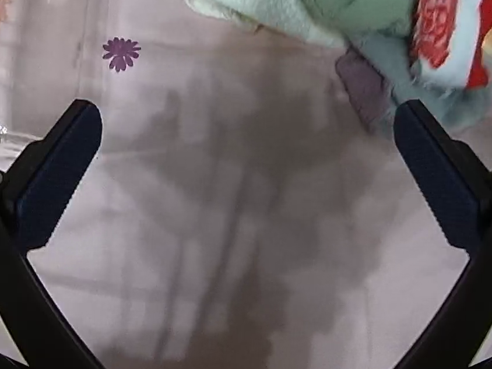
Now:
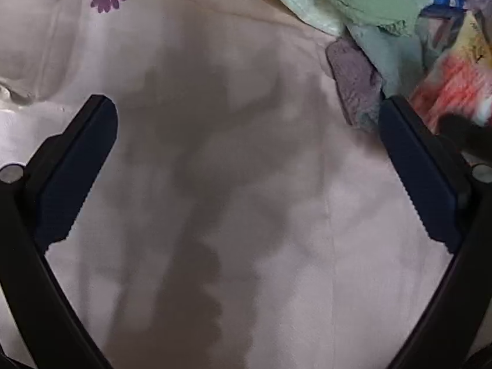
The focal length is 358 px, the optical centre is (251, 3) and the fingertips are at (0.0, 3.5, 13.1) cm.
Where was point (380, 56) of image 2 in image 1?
[386, 60]
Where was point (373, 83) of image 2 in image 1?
[384, 89]
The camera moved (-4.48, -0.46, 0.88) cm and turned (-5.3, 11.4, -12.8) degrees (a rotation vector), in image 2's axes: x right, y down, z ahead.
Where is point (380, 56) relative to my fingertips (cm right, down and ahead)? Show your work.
Match in image 1: (386, 60)
Lens distortion: small
Corrected for the turn = (386, 60) rotated by (5.3, -11.4, 12.8) degrees = (298, 44)
Disparity in x = 298 - 380 = -82 px
Pixels from centre = 298 - 251 = 47 px
Depth = (focal length * move right - pixels from centre * move ahead) / disparity = (358 * (-4.48) - 47 * 0.88) / (-82) = (-1603.84 - 41.36) / (-82) = -1645.2 / (-82) = 20.1 cm
Right of the camera ≈ 7.6 cm
Down from the camera ≈ 3.1 cm
Offset = (right, down, depth) - fingertips = (7.6, 3.1, 20.1) - (0.0, 3.5, 13.1) = (7.6, -0.4, 7.0) cm
Between the fingers? no
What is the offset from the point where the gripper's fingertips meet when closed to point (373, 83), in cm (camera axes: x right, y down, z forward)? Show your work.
Match in image 1: (384, 89)
Lens distortion: noticeable, but triangulation still works here
Corrected for the turn = (384, 89) rotated by (5.3, -11.4, 12.8) degrees = (289, 69)
Disparity in x = 289 - 373 = -84 px
Pixels from centre = 289 - 251 = 38 px
Depth = (focal length * move right - pixels from centre * move ahead) / disparity = (358 * (-4.48) - 38 * 0.88) / (-84) = (-1603.84 - 33.44) / (-84) = -1637.28 / (-84) = 19.5 cm
Right of the camera ≈ 7.0 cm
Down from the camera ≈ 4.6 cm
Offset = (right, down, depth) - fingertips = (7.0, 4.6, 19.5) - (0.0, 3.5, 13.1) = (7.0, 1.1, 6.4) cm
Between the fingers? no
